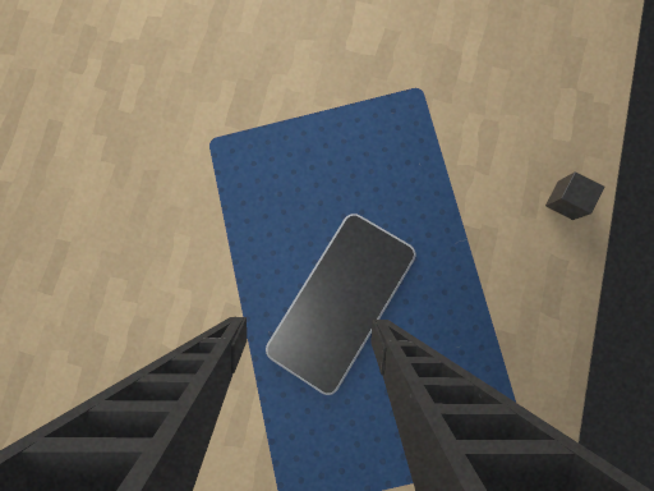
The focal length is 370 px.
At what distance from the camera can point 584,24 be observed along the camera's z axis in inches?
14.63

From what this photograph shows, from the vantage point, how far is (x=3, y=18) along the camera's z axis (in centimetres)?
40.8

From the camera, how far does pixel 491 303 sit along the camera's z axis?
33.9 centimetres

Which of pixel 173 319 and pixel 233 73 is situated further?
pixel 233 73

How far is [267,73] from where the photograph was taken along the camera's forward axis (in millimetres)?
382

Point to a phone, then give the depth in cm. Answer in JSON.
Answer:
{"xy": [340, 303], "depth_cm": 33.7}

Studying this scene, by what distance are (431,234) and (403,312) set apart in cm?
7.7

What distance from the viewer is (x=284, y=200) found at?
14.26 inches

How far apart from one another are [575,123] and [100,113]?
0.473 metres

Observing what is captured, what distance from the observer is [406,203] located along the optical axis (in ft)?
1.166

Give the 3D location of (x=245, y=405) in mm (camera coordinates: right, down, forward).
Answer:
(-73, 145, 337)

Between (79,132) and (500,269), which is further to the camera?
(79,132)

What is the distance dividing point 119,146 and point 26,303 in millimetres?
177

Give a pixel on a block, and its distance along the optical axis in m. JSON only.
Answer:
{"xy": [575, 196], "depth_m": 0.321}

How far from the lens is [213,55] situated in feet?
1.273

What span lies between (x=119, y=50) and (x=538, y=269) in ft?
1.554

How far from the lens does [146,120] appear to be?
1.252ft

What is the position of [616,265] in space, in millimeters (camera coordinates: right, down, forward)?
(913, 63, 1180)
